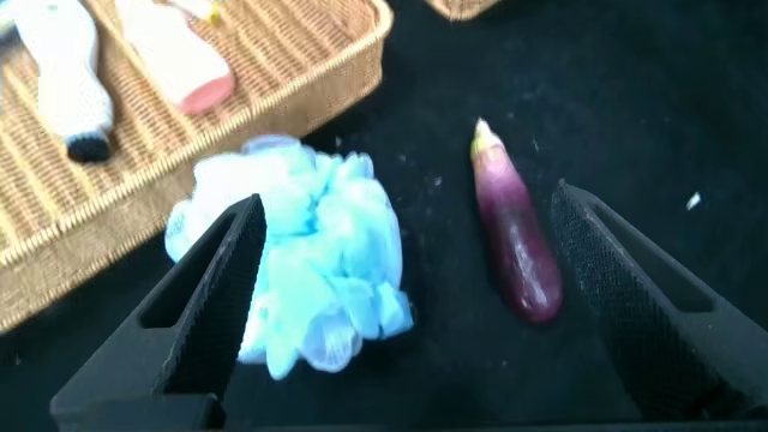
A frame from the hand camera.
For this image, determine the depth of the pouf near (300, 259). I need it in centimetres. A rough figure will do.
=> Approx. 19 centimetres.
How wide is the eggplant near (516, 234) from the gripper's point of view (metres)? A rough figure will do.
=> Approx. 0.04 metres.
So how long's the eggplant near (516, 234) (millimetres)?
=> Approx. 172 millimetres.
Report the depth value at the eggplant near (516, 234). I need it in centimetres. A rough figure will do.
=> Approx. 28 centimetres.
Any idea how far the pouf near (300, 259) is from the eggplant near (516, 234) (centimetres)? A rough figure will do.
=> Approx. 16 centimetres.
